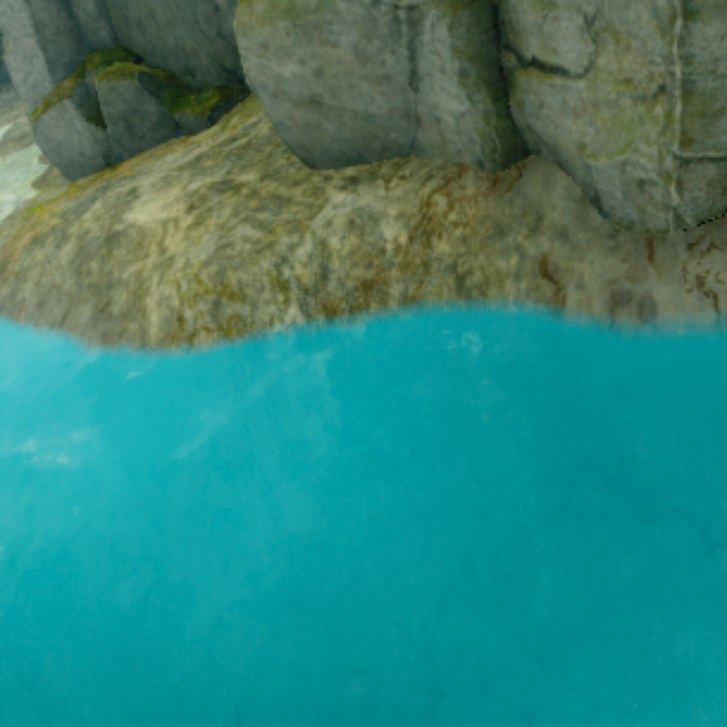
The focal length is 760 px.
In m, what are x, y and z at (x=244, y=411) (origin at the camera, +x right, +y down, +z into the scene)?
(-1.45, 0.51, 10.03)

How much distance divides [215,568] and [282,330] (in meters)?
2.95

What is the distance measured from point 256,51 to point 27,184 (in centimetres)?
1023

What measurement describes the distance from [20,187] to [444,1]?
12.8 metres

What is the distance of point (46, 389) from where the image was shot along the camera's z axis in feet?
38.5

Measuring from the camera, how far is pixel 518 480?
8556 millimetres

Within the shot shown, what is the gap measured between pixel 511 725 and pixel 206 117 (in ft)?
35.2

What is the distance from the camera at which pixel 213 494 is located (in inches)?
399

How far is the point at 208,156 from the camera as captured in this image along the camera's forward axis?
1250cm

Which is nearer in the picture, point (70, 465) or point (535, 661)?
point (535, 661)

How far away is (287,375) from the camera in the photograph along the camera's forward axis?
981cm

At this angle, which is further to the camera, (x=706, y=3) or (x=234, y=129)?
(x=234, y=129)

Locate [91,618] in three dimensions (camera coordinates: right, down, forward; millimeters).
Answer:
(-3297, 3026, 10543)

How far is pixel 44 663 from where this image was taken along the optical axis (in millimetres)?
10734

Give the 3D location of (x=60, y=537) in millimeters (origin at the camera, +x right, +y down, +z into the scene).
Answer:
(-3908, 2150, 11026)

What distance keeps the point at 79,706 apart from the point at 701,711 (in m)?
7.36

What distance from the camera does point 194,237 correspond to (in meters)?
10.7

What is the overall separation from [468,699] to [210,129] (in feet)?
33.2

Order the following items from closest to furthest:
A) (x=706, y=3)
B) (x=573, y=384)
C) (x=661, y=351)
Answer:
(x=706, y=3)
(x=661, y=351)
(x=573, y=384)

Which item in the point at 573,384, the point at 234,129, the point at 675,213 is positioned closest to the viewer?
the point at 675,213

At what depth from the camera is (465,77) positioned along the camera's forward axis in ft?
27.4

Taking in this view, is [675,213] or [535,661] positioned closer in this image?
[675,213]

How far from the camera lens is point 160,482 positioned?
34.3 ft
